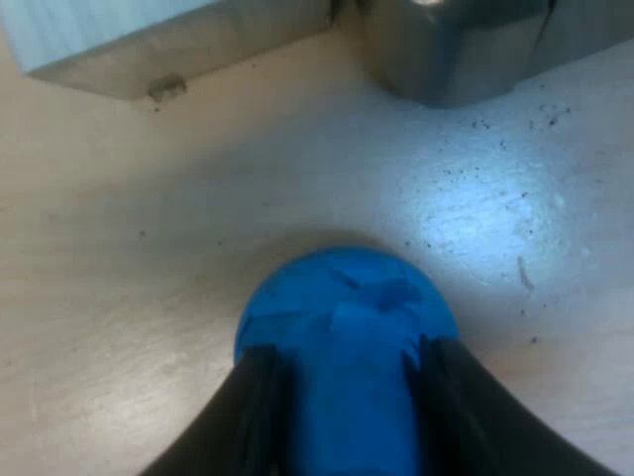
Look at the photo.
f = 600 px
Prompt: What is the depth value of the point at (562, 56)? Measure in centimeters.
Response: 12.2 centimeters, roughly.

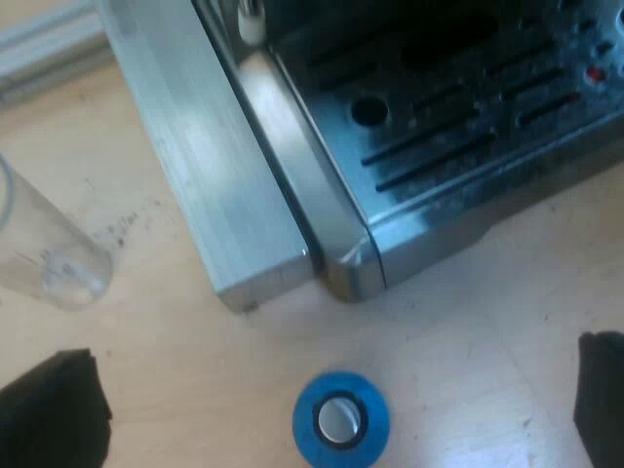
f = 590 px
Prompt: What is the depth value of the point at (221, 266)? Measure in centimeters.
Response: 29.2 centimeters, roughly.

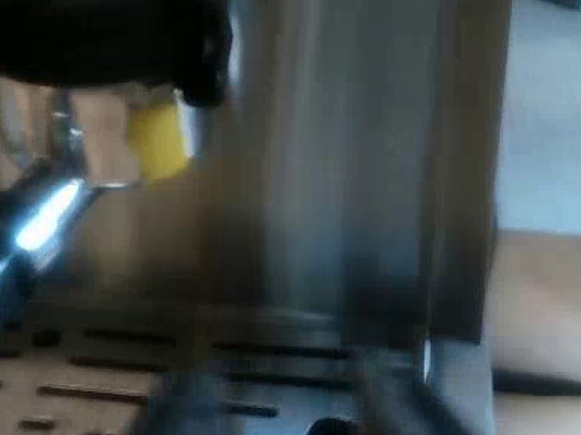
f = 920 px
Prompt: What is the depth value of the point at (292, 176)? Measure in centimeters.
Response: 31.8 centimeters, roughly.

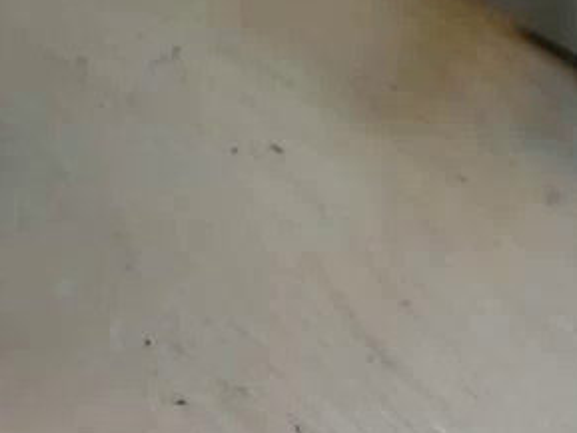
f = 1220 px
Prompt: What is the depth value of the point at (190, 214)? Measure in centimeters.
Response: 37.6 centimeters, roughly.

